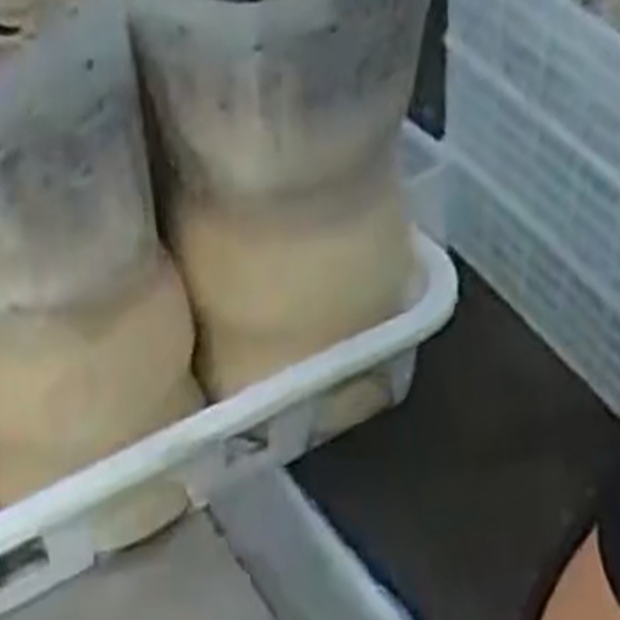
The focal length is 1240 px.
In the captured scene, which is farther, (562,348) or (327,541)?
(562,348)

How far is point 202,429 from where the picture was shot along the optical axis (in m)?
0.643

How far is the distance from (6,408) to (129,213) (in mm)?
122

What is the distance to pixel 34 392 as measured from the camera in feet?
1.988

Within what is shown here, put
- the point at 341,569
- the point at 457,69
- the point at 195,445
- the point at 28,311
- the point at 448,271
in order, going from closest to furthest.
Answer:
1. the point at 28,311
2. the point at 195,445
3. the point at 448,271
4. the point at 341,569
5. the point at 457,69

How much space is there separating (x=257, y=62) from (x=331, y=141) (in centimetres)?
8.3

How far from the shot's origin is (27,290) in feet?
1.808

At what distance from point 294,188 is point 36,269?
0.145 m

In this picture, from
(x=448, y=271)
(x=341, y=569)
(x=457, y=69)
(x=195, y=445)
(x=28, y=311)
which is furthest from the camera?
(x=457, y=69)

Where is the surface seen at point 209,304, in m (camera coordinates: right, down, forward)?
(-0.054, -0.003, 0.667)

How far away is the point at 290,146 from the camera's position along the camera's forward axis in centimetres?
60.2

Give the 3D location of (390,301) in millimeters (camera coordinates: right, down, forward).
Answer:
(47, -5, 721)

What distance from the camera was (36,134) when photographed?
496mm

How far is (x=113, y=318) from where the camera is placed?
60.2cm

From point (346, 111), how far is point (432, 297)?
0.143 m

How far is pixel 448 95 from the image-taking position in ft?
6.234

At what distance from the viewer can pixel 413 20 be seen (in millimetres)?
598

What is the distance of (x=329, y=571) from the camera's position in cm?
128.0

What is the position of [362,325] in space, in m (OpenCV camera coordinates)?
(0.031, 0.009, 0.722)

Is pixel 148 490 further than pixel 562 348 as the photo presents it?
No

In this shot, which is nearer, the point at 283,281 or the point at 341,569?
the point at 283,281

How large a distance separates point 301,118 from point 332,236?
0.092 m
